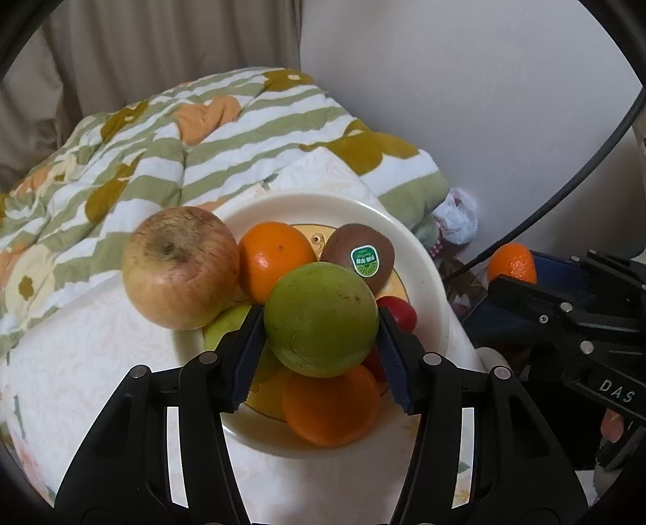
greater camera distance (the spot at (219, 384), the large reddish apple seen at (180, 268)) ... The large reddish apple seen at (180, 268)
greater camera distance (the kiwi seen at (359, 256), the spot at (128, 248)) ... The kiwi seen at (359, 256)
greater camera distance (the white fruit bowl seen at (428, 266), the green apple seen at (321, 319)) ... The white fruit bowl
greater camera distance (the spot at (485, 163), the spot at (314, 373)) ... The spot at (485, 163)
